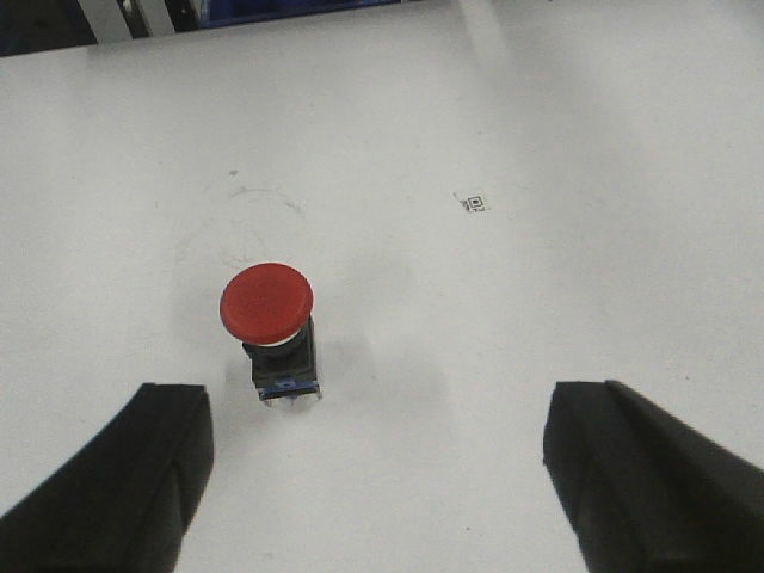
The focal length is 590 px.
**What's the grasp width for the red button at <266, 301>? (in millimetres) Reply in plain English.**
The span of the red button at <266, 301> from edge to edge is 38 millimetres.

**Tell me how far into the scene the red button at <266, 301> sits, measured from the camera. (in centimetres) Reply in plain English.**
From the viewpoint of this photo, the red button at <266, 301> is 24.8 centimetres away.

